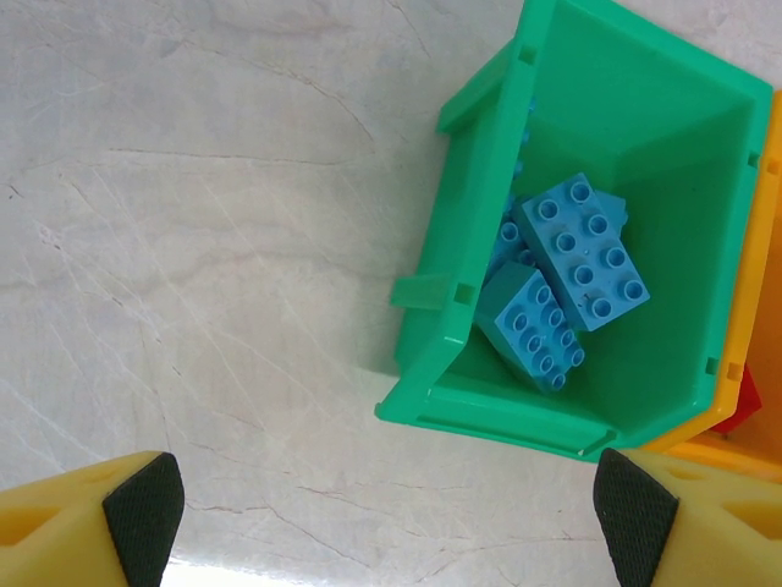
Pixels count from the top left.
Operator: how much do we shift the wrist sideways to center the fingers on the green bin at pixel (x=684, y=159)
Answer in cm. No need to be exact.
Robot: 14 centimeters right
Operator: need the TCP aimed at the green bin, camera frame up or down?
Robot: up
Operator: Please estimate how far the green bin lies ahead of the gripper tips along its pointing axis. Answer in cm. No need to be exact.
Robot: 16 centimeters
